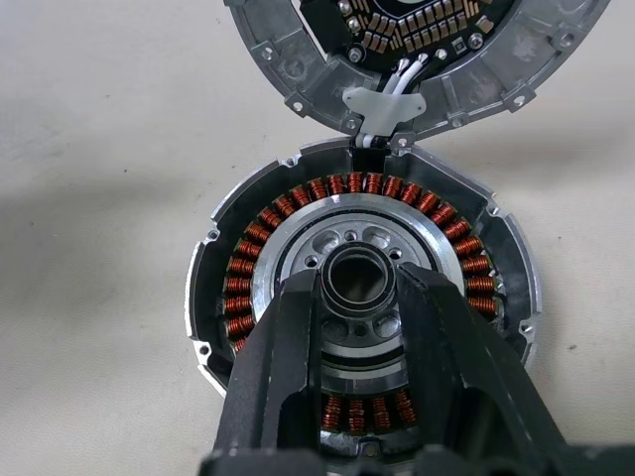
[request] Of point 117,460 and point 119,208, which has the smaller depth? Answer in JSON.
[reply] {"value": "point 117,460"}
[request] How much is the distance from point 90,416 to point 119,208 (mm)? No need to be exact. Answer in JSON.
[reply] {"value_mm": 80}
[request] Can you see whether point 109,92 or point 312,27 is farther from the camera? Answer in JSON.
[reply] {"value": "point 109,92"}
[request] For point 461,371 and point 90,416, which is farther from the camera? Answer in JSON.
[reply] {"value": "point 90,416"}
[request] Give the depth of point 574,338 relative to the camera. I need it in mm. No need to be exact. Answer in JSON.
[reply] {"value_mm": 121}
